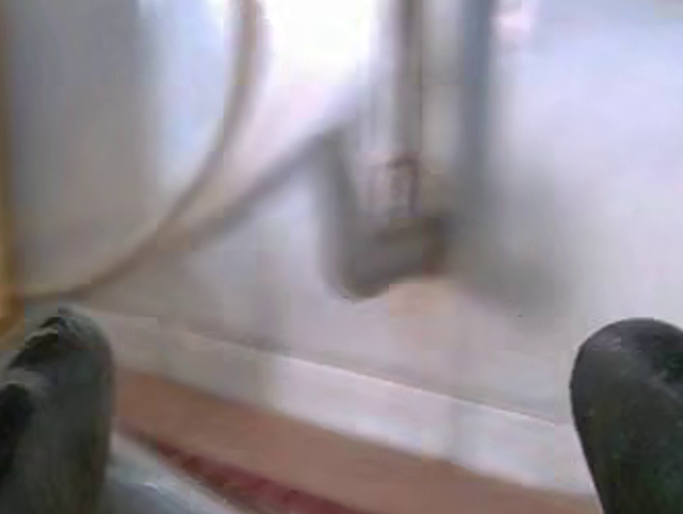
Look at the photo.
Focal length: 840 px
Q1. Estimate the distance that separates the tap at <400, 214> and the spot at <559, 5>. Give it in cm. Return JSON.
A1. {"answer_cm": 10.3}

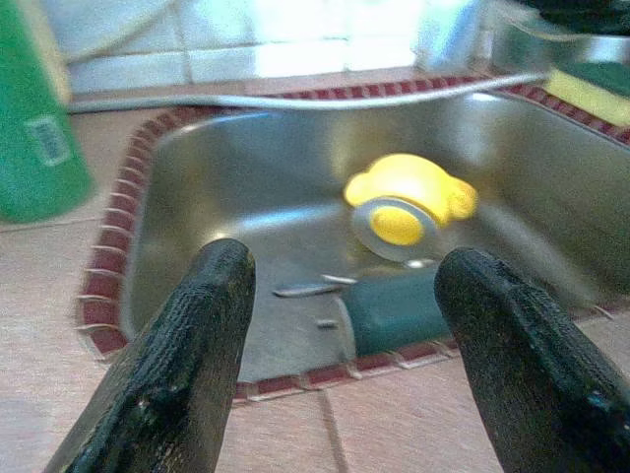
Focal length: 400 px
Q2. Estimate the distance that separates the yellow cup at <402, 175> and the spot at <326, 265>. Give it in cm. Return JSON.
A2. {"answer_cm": 12.6}

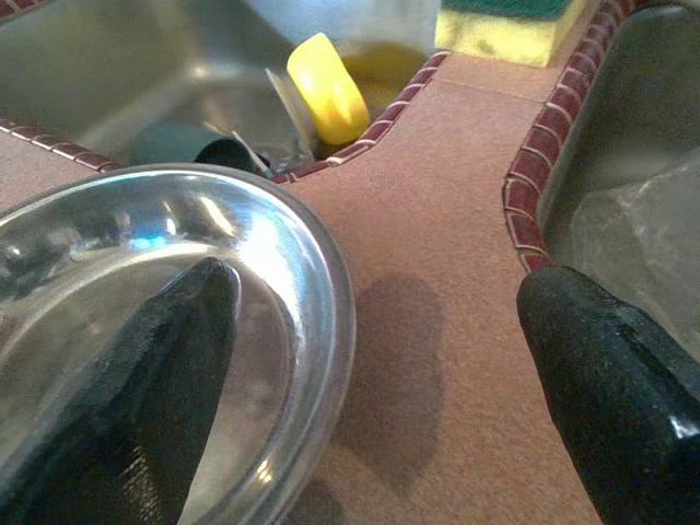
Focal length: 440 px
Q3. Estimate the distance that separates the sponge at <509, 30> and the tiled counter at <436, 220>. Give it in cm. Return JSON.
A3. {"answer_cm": 13.7}

